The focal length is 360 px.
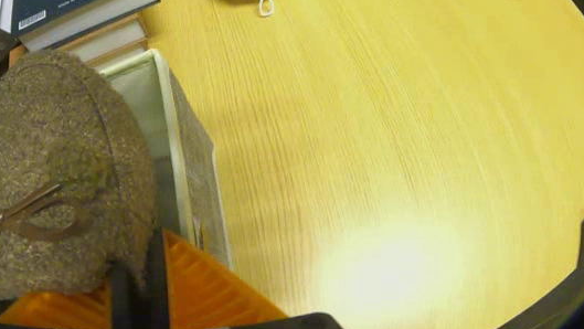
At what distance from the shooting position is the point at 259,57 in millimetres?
400

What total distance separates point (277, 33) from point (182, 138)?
28.0cm

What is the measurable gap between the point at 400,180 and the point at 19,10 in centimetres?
46.4

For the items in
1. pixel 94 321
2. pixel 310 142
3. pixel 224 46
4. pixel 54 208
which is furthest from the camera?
pixel 224 46

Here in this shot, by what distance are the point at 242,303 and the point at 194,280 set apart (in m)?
0.020

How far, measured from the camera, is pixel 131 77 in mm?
204

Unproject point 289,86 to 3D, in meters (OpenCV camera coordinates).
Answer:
(-0.001, -0.094, 0.386)

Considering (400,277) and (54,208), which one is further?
(400,277)

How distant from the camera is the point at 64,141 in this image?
0.115 metres

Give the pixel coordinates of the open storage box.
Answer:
(190, 154)

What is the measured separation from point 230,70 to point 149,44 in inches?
4.83

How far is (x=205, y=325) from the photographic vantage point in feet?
0.295

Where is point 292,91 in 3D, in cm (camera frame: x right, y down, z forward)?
(0.1, -8.8, 38.4)

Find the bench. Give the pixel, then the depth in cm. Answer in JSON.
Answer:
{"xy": [397, 120], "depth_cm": 37.0}

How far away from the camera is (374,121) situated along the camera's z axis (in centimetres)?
37.0

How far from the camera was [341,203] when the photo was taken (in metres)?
0.342

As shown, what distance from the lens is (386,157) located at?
35.7 centimetres

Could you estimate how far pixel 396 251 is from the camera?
326 millimetres

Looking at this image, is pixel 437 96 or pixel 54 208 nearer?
pixel 54 208
